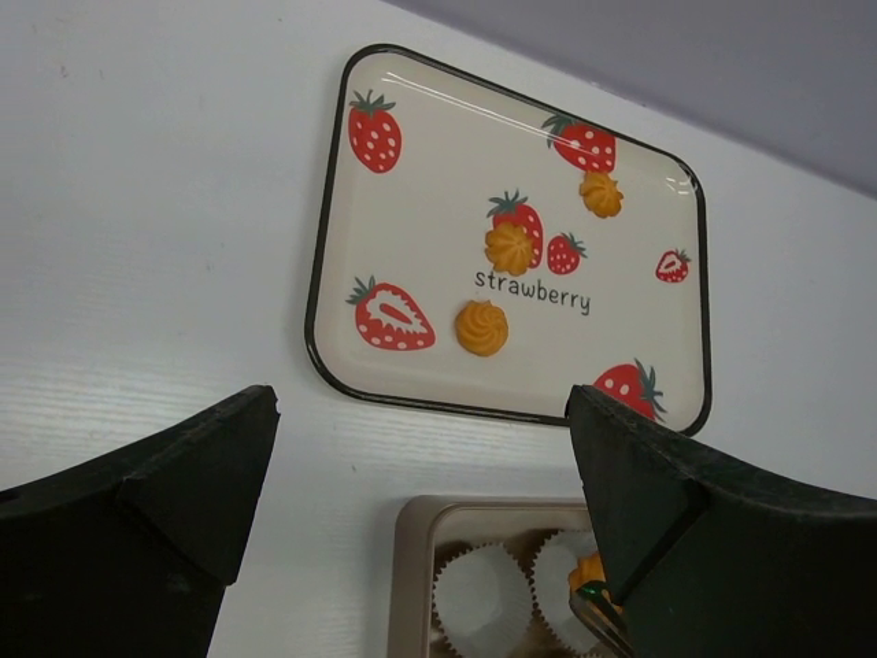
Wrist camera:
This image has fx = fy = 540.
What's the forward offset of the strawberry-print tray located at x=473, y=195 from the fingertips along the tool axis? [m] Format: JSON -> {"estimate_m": 0.266}
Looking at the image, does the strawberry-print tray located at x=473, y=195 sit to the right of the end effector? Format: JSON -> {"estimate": true}
